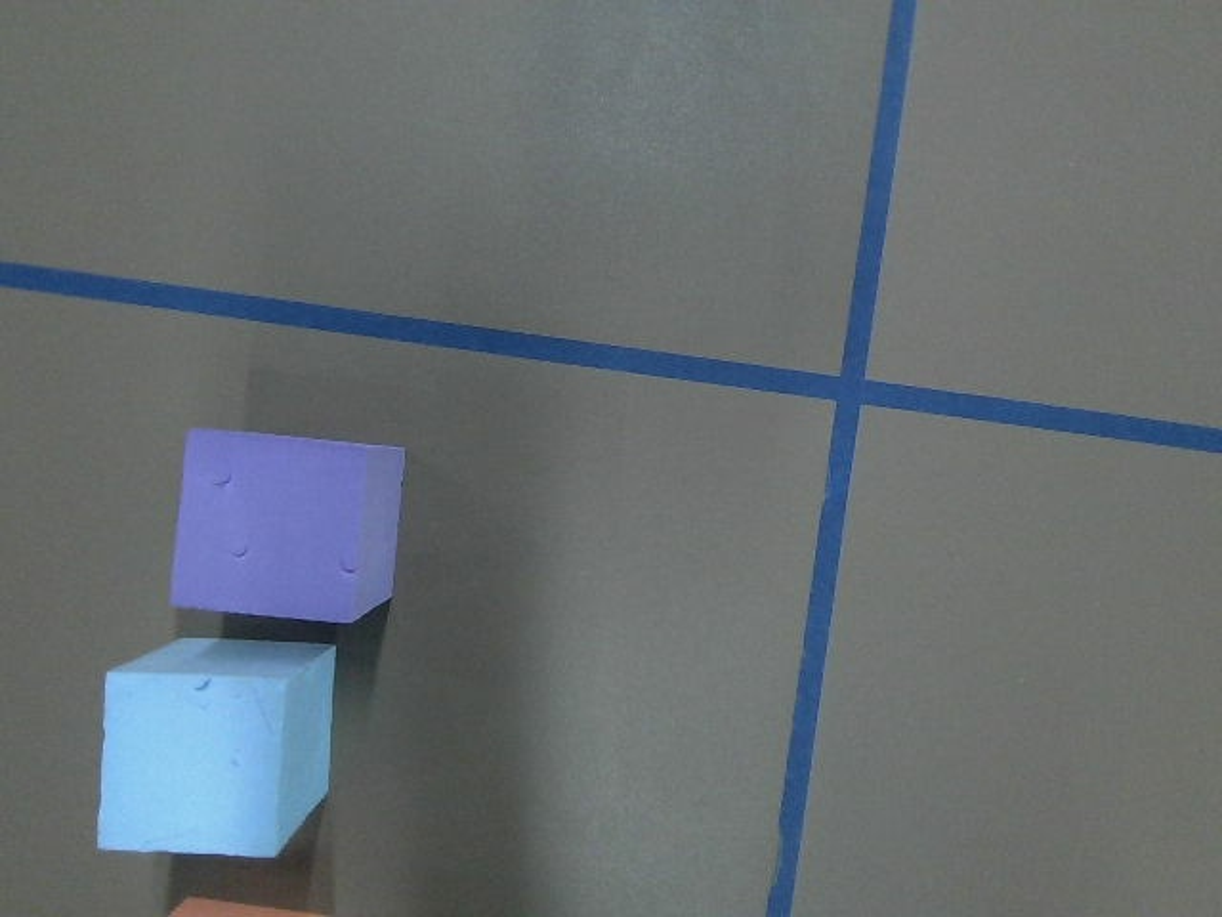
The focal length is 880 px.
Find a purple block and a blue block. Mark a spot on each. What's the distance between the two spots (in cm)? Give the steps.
Purple block: at (287, 516), depth ≈ 29.4 cm
Blue block: at (218, 725), depth ≈ 29.4 cm
Offset in the image plane ≈ 7.3 cm
Depth offset = 29.4 − 29.4 = 0.0 cm
Distance = √(offset in the image plane² + depth offset²) = √(7.3² + 0.0²) = 7.3 cm
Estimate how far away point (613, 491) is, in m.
0.358
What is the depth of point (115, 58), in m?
0.349
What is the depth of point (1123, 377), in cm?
36.3
